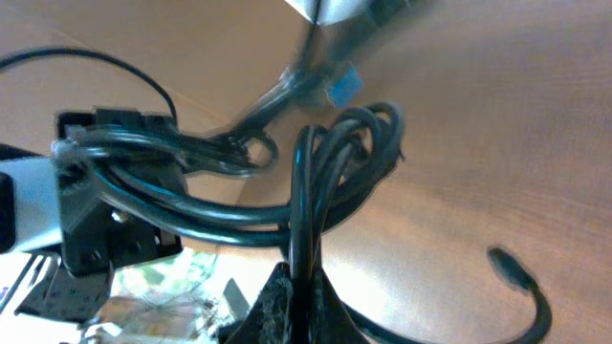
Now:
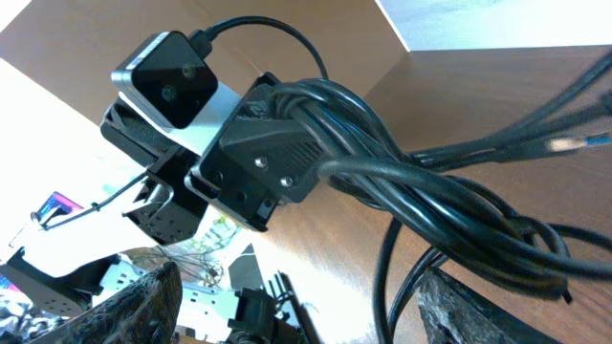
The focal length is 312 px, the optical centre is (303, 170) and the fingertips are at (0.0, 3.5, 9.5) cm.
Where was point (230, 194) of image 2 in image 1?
[121, 255]
